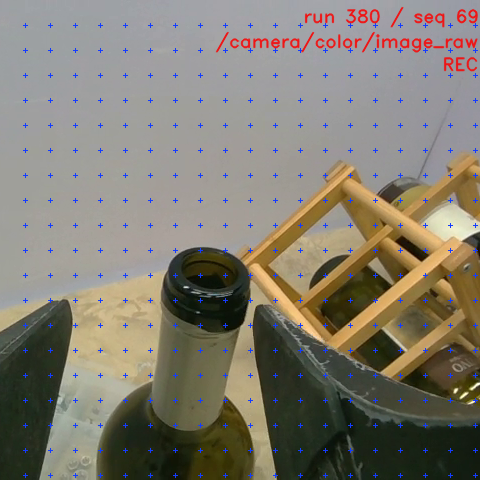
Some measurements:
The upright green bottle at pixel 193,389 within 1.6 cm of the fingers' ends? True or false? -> False
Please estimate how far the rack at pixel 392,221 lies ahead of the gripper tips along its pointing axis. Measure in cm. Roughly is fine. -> 14
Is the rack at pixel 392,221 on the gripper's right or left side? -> right
